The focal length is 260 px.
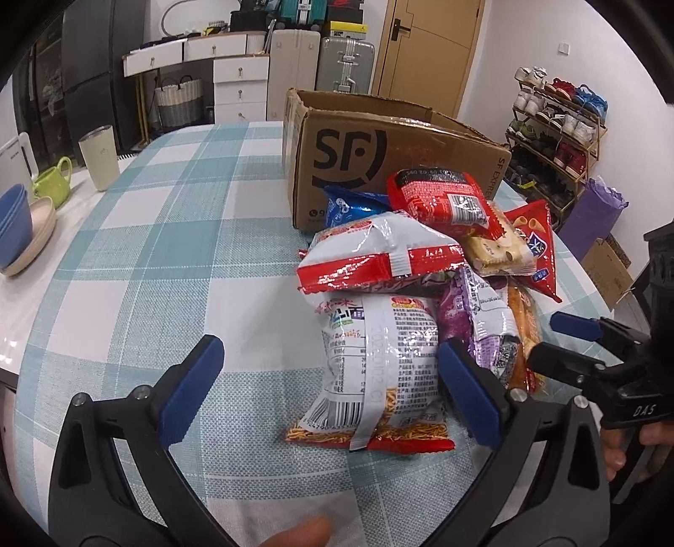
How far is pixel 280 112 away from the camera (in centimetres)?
163.2

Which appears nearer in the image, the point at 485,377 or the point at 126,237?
the point at 485,377

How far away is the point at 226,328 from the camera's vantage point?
0.192 metres

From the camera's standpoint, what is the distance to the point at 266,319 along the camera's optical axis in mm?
204

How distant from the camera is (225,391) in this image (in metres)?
0.158

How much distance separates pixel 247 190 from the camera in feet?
1.078

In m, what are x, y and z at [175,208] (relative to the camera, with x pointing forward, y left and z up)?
(0.287, 0.201, 0.071)

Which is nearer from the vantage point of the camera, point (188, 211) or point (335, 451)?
point (335, 451)

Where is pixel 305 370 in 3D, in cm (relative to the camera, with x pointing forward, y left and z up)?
(17.9, 1.9, -7.8)

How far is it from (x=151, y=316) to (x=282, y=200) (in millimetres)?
209

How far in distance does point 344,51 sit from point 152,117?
1.717m

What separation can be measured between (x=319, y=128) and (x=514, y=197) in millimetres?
514

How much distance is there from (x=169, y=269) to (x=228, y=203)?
119mm

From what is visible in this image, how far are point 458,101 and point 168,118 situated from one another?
120.11 inches

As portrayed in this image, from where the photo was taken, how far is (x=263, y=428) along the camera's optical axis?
0.144 metres

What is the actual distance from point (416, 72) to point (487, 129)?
3.291 ft

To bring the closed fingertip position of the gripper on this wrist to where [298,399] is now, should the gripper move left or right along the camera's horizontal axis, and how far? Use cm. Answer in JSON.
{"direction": "left", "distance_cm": 2.2}

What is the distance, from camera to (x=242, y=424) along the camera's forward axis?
0.472ft

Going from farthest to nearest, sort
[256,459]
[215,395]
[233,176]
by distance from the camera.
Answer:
1. [233,176]
2. [215,395]
3. [256,459]

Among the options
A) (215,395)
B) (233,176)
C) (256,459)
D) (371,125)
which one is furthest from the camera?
(233,176)

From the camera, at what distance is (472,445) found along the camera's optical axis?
0.141 meters

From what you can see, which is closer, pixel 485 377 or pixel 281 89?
pixel 485 377

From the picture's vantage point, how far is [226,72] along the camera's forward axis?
1352mm

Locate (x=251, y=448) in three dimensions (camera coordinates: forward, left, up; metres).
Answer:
(0.133, 0.052, -0.122)

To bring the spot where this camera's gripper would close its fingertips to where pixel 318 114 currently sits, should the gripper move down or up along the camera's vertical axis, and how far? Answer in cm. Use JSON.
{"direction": "up", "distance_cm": 15.2}

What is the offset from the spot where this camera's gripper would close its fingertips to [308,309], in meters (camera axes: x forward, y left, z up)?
(0.086, 0.018, -0.003)

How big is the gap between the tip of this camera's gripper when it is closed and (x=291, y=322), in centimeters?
8.2
